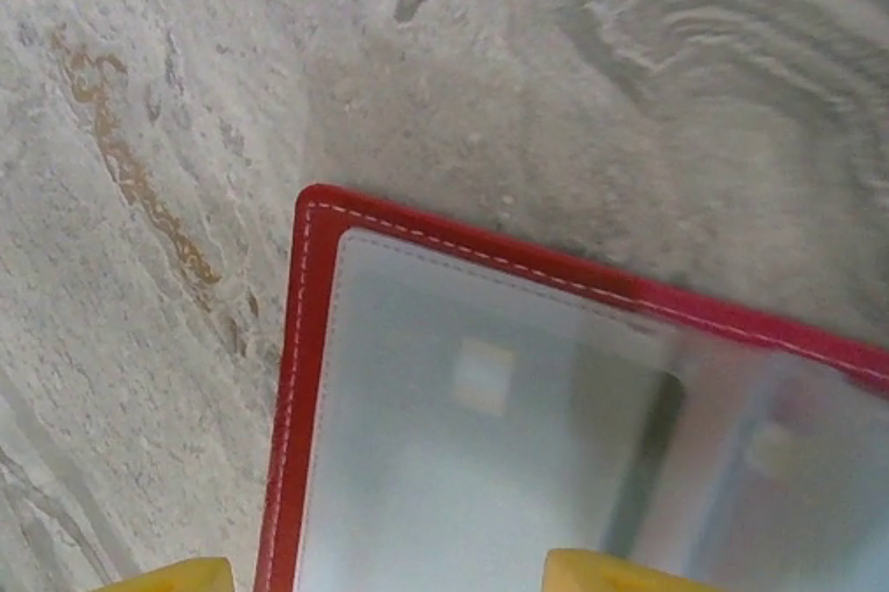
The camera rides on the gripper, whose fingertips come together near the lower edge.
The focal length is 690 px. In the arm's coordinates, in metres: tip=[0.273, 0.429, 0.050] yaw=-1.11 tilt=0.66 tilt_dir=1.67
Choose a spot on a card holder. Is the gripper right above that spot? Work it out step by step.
Card holder: pixel (497, 400)
Going straight down, the gripper lands at: (489, 500)
Gap right in the image ≈ 0.002 m
Gap up in the image ≈ 0.018 m
Image right, in the arm's axes = (cos(yaw), sin(yaw)) = (cos(-1.11), sin(-1.11)) = (0.445, -0.896)
Image up, in the arm's axes = (-sin(yaw), cos(yaw)) = (0.896, 0.445)
Move = gap right × image right + gap up × image up = 0.002 × (0.445, -0.896) + 0.018 × (0.896, 0.445) = (0.017, 0.006) m
New position = tip + move = (0.273, 0.429) + (0.017, 0.006) = (0.290, 0.435) m
Length of the move = √(0.017² + 0.006²) = 0.018 m
Lined up (within 0.02 m)? 0.018 < 0.02, so yes
